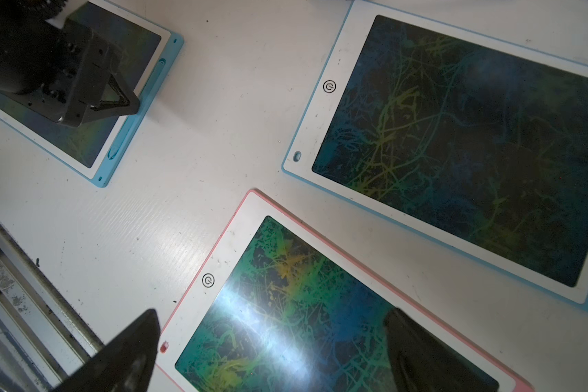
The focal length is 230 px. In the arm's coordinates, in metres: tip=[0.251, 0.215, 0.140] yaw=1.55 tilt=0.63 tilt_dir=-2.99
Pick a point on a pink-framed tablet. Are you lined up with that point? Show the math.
Pink-framed tablet: pixel (237, 222)
Where the gripper would land if it went straight down: (283, 274)
Gap right in the image ≈ -0.046 m
Gap up in the image ≈ 0.045 m
Image right, in the arm's axes = (cos(yaw), sin(yaw)) = (cos(1.55), sin(1.55)) = (0.021, 1.000)
Image up, in the arm's axes = (-sin(yaw), cos(yaw)) = (-1.000, 0.021)
Move = gap right · image right + gap up · image up = -0.046 · (0.021, 1.000) + 0.045 · (-1.000, 0.021) = (-0.046, -0.045) m
Target = tip + move = (0.251, 0.215) + (-0.046, -0.045) = (0.205, 0.170) m
Length of the move = √((-0.046)² + (-0.045)²) = 0.064 m
Lined up (within 0.02 m)? 0.064 ≥ 0.02, so no
